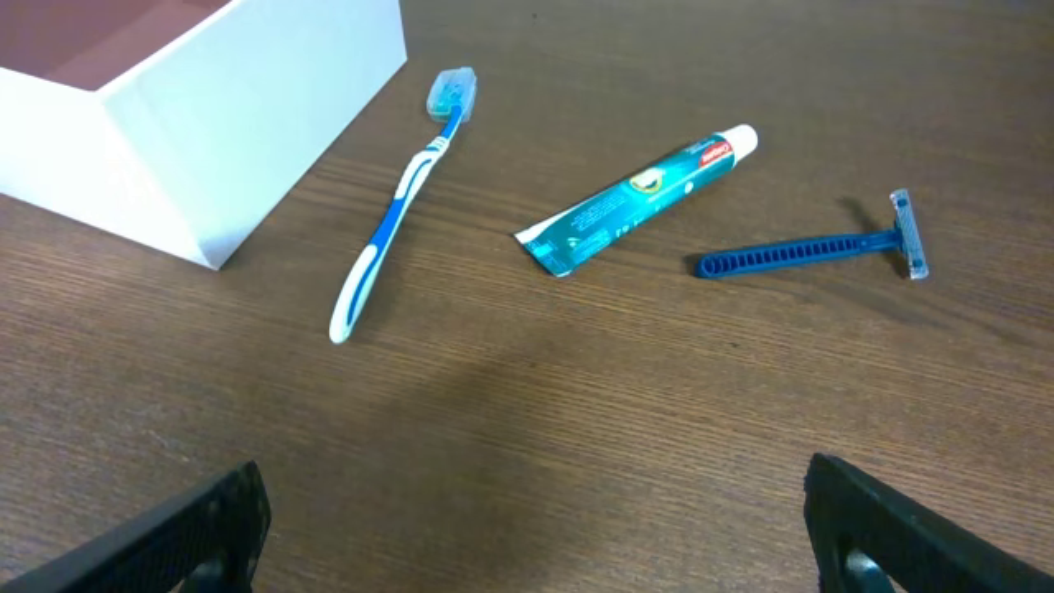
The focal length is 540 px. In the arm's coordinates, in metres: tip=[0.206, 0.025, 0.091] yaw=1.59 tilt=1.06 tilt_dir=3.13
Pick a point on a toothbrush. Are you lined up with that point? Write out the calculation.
Toothbrush: at (396, 206)
Spot straight below the gripper: (507, 580)
Error right in the picture ≈ -0.058 m
Error up in the picture ≈ 0.159 m
Picture right, in the arm's axes = (cos(yaw), sin(yaw)) = (cos(1.59), sin(1.59)) = (-0.019, 1.000)
Picture up, in the arm's axes = (-sin(yaw), cos(yaw)) = (-1.000, -0.019)
Move = error right × picture right + error up × picture up = -0.058 × (-0.019, 1.000) + 0.159 × (-1.000, -0.019) = (-0.158, -0.061) m
Goal = tip + move = (0.206, 0.025) + (-0.158, -0.061) = (0.048, -0.036) m
Distance to move = √((-0.158)² + (-0.061)²) = 0.169 m
Lined up (within 0.02 m)? 0.169 ≥ 0.02, so no
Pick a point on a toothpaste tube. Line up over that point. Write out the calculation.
Toothpaste tube: at (634, 196)
Spot straight below the gripper: (507, 580)
Error right in the picture ≈ 0.059 m
Error up in the picture ≈ 0.166 m
Picture right, in the arm's axes = (cos(yaw), sin(yaw)) = (cos(1.59), sin(1.59)) = (-0.019, 1.000)
Picture up, in the arm's axes = (-sin(yaw), cos(yaw)) = (-1.000, -0.019)
Move = error right × picture right + error up × picture up = 0.059 × (-0.019, 1.000) + 0.166 × (-1.000, -0.019) = (-0.167, 0.056) m
Goal = tip + move = (0.206, 0.025) + (-0.167, 0.056) = (0.039, 0.081) m
Distance to move = √((-0.167)² + 0.056²) = 0.176 m
Lined up to begin with (within 0.02 m)? 0.176 ≥ 0.02, so no
